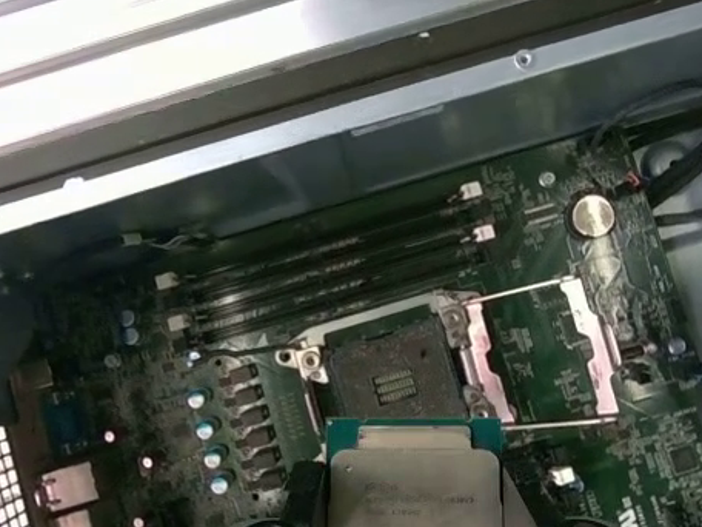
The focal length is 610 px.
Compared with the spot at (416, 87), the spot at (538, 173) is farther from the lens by 14.5 cm.
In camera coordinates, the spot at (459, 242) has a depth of 28.9 cm.
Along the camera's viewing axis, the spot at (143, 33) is 33.7 cm out.
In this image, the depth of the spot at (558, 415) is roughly 28.7 cm.
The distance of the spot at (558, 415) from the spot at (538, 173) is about 11.6 cm.
